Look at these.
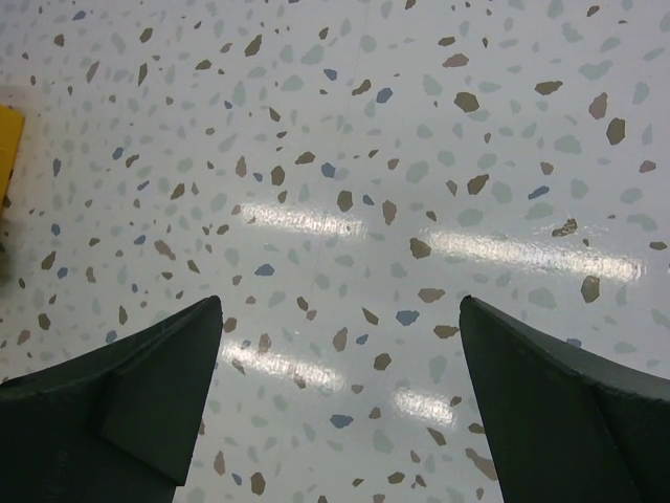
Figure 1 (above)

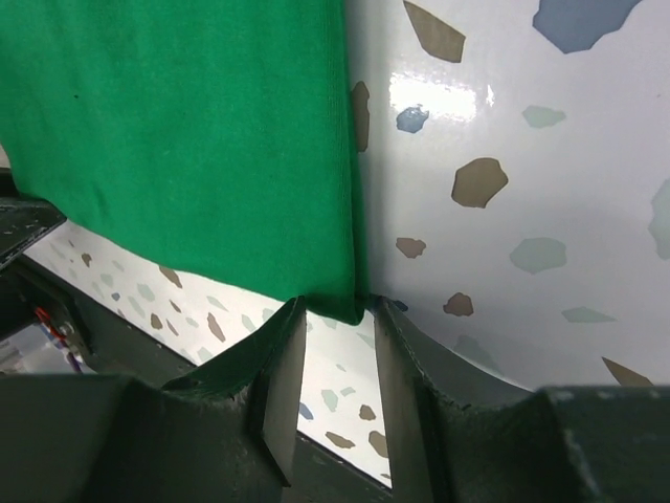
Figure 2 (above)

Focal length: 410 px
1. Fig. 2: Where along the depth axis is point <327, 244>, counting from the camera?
about 5.4 inches
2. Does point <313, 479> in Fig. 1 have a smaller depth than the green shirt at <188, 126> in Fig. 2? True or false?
false
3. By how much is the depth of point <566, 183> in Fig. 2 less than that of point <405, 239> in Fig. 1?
9.6 inches
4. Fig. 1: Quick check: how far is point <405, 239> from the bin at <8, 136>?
about 18.9 inches
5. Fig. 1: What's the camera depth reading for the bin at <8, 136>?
about 18.8 inches
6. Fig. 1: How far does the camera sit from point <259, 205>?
about 15.1 inches
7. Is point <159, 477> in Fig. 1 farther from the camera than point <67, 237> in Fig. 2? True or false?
false
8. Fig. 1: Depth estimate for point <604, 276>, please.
about 11.6 inches
